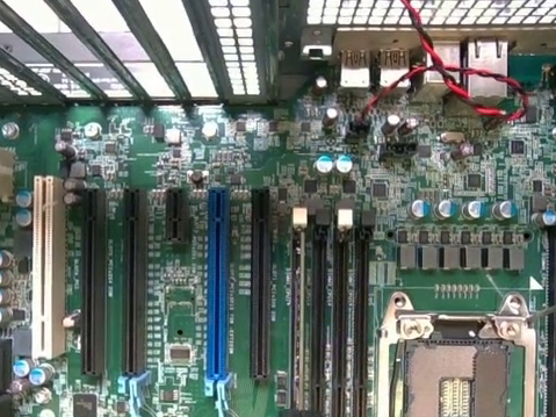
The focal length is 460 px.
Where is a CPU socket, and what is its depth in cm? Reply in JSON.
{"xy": [460, 397], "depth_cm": 22.1}
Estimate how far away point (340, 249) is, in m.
0.222
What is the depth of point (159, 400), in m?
0.226
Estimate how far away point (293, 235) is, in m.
0.224
